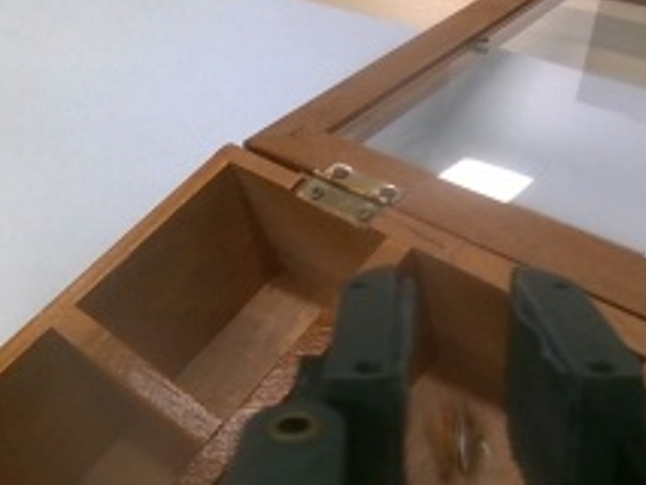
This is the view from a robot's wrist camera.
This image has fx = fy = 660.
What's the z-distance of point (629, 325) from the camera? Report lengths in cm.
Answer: about 12.4 cm
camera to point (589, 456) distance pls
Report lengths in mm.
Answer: about 71 mm
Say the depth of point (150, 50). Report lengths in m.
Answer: about 0.333 m
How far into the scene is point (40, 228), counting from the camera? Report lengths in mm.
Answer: about 269 mm
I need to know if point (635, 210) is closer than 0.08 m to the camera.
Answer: no
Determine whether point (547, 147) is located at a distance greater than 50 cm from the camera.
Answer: no
